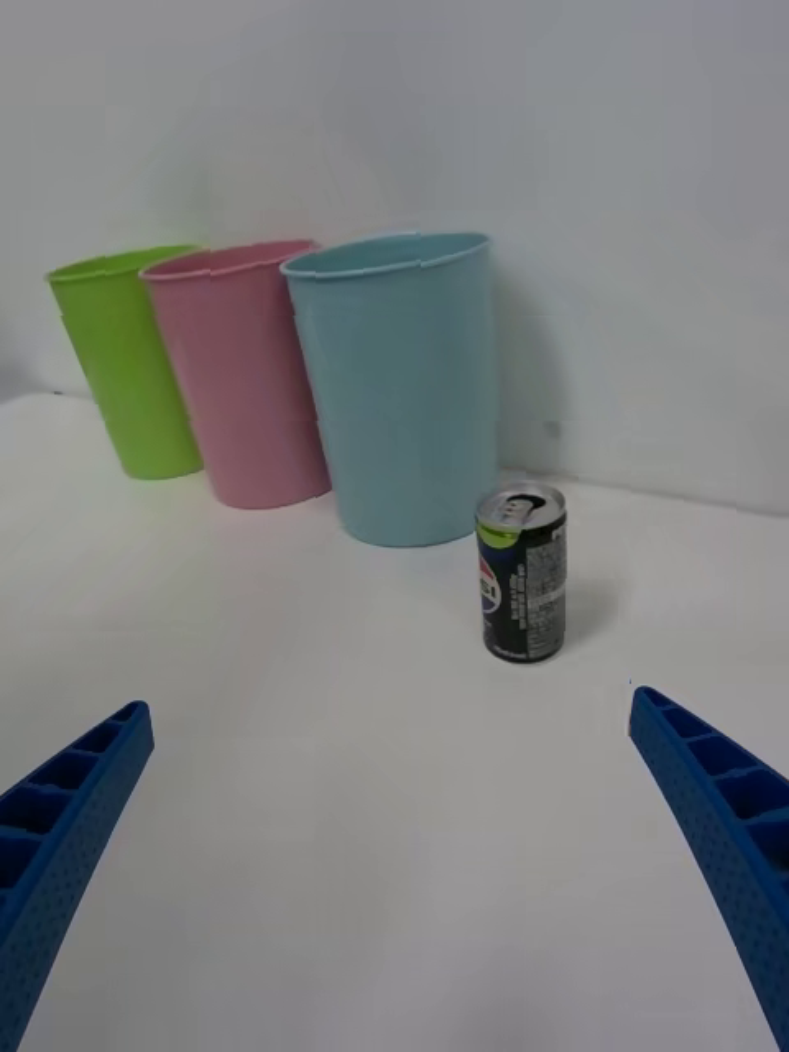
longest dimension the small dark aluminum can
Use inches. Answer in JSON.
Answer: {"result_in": 4.4}
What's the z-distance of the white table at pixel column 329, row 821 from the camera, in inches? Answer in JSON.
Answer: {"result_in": 12.8}
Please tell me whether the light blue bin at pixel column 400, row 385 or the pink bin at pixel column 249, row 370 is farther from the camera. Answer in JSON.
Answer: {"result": "pink bin"}
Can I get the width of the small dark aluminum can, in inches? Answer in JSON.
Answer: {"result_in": 2.0}
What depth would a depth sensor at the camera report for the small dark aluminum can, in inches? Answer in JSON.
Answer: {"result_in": 14.3}
